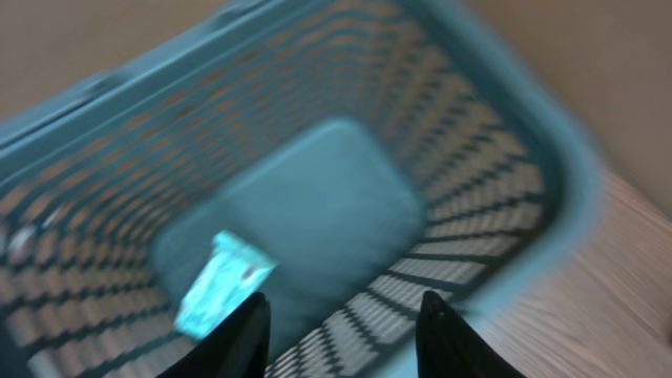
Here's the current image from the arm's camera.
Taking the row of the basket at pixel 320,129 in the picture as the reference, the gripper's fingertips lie below it.
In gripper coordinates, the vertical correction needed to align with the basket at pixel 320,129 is 7.2 cm down.
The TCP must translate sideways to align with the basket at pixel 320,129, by 2.5 cm to the left.
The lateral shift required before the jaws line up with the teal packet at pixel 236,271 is 12.9 cm to the left.
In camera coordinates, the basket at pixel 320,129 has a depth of 51.3 cm.
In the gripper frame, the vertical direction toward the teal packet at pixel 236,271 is down.
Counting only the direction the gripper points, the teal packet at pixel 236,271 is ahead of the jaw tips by 27.6 cm.
